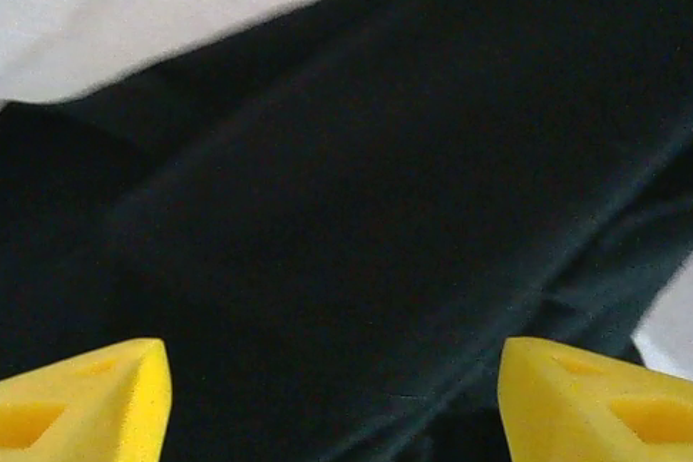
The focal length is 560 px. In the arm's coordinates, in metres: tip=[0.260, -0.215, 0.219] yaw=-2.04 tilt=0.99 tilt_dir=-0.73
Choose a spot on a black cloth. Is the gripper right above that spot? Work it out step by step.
Black cloth: pixel (355, 248)
Going straight down, the gripper lands at: (237, 401)
Gap right in the picture ≈ 0.021 m
Gap up in the picture ≈ 0.034 m
Picture right, in the arm's axes = (cos(yaw), sin(yaw)) = (cos(-2.04), sin(-2.04)) = (-0.452, -0.892)
Picture up, in the arm's axes = (-sin(yaw), cos(yaw)) = (0.892, -0.452)
Move = gap right × picture right + gap up × picture up = 0.021 × (-0.452, -0.892) + 0.034 × (0.892, -0.452) = (0.021, -0.034) m
New position = tip + move = (0.260, -0.215) + (0.021, -0.034) = (0.281, -0.249) m
Length of the move = √(0.021² + (-0.034)²) = 0.040 m
Lined up (within 0.02 m)? 0.040 ≥ 0.02, so no
